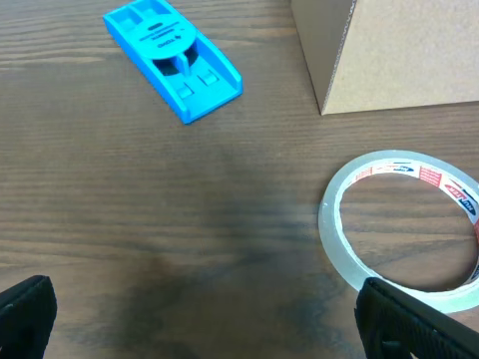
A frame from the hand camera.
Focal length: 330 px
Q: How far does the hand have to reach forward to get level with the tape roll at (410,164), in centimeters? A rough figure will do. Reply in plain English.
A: The along-axis distance from the fingertips to the tape roll at (410,164) works out to 11 centimeters.
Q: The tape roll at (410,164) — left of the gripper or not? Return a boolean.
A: False
